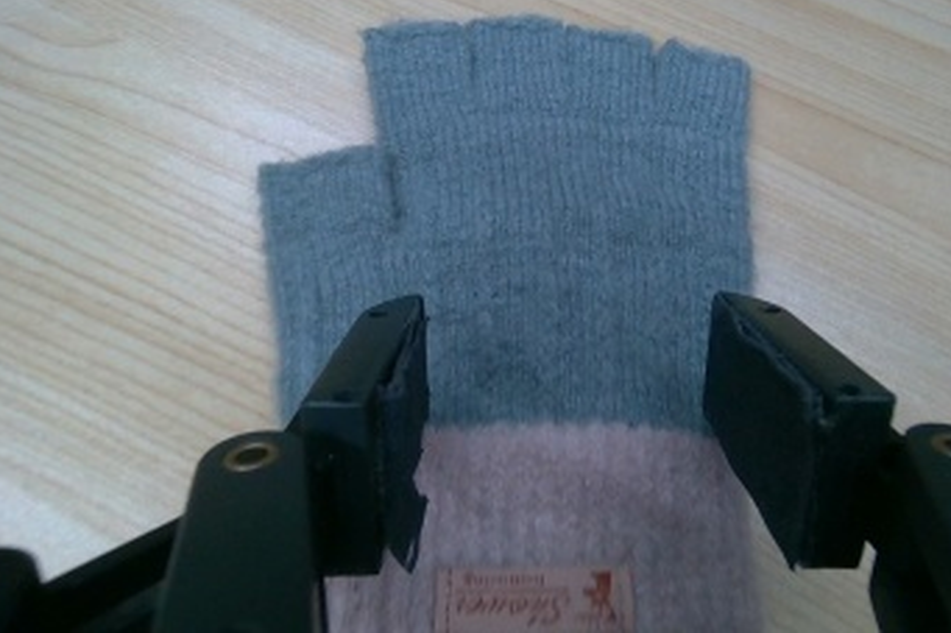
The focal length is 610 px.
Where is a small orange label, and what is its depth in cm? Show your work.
Position in the image: (492, 598)
Opposite edges: (439, 599), (631, 599)
Size in the image = 631 − 439 = 192 px
Physical size ≈ 3.2 cm
Distance from the camera = focal length × physical size / size in the image = 610 × 3.2 / 192 = 10.2 cm
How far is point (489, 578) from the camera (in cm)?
10.3
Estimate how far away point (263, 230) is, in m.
0.139
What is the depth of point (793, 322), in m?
0.085
